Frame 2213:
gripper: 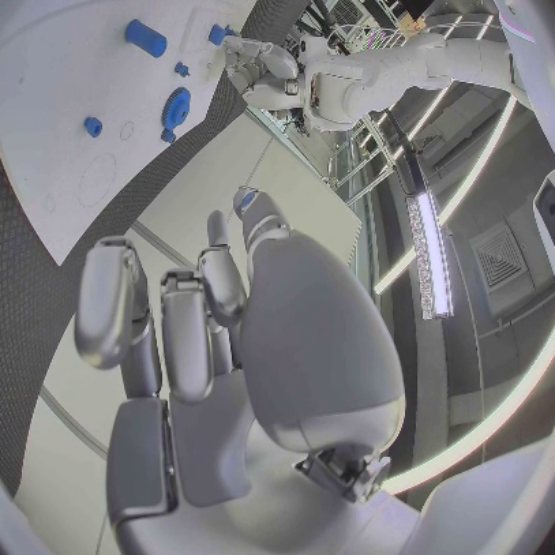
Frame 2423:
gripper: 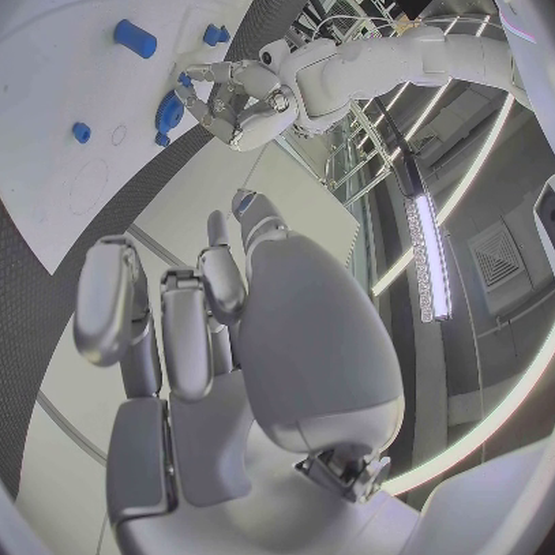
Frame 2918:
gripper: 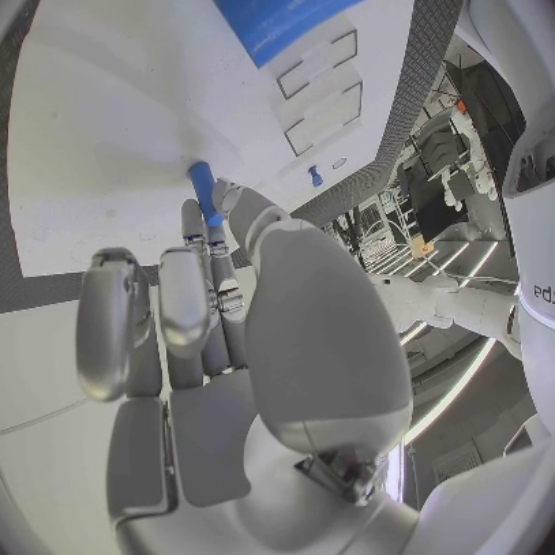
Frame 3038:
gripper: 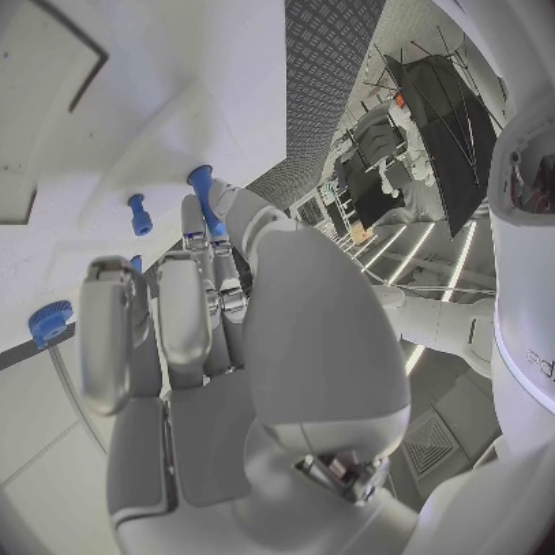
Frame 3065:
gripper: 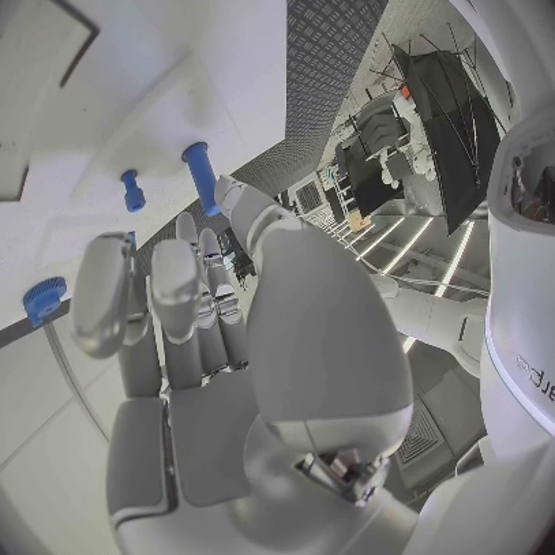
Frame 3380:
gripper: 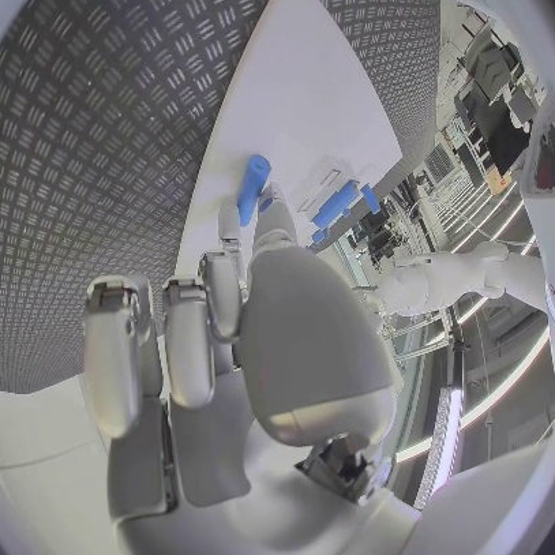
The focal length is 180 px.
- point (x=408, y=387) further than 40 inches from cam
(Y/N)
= Y.
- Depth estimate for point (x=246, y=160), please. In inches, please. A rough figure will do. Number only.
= 4
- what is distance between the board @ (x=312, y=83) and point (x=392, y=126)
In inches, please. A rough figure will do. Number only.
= 7
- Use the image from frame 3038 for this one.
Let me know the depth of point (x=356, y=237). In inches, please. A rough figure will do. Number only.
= 130
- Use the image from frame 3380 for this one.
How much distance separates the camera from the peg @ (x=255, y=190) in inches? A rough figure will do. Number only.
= 4
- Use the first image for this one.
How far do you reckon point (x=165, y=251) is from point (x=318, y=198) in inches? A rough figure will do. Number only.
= 43
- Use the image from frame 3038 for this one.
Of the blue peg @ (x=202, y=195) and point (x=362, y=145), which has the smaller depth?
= blue peg @ (x=202, y=195)
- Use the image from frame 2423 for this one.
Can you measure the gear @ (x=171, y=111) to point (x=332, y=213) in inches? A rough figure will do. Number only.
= 53
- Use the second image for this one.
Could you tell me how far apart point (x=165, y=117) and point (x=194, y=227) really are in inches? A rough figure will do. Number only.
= 31
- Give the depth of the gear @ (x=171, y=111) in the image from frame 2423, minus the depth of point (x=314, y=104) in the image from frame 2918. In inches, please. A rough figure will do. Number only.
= 4
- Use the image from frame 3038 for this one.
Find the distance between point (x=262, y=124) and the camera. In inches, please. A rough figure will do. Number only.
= 4
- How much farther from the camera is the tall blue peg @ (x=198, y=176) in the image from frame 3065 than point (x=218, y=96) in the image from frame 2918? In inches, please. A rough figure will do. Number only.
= 1
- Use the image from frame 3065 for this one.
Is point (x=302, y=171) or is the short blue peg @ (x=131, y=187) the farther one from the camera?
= point (x=302, y=171)
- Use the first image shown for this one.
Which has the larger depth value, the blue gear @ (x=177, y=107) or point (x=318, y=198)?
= point (x=318, y=198)
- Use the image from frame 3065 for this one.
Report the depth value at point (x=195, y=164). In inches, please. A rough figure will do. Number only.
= 4
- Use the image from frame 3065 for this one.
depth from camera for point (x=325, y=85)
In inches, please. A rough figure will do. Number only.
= 5
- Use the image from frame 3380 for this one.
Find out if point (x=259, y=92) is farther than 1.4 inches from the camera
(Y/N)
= Y.
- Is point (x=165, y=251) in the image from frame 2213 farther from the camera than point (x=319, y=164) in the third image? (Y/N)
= Y.
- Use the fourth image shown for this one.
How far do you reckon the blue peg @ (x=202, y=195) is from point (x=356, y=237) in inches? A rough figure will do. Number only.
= 142
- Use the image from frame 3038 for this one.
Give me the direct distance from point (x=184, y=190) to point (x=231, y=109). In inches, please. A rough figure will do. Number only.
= 3
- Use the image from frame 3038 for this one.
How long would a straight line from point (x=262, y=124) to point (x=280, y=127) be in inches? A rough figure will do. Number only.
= 1
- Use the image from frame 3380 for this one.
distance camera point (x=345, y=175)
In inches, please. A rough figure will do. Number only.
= 7
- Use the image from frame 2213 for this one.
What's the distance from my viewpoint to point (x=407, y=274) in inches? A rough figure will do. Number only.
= 77
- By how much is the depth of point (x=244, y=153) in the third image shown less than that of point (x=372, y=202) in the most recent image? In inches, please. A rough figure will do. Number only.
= 5
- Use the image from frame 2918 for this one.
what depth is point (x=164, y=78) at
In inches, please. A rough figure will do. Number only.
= 2
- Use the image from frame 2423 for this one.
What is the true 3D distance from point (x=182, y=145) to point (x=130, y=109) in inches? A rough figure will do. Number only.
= 10
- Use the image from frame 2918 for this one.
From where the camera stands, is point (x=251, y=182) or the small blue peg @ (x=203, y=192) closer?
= small blue peg @ (x=203, y=192)
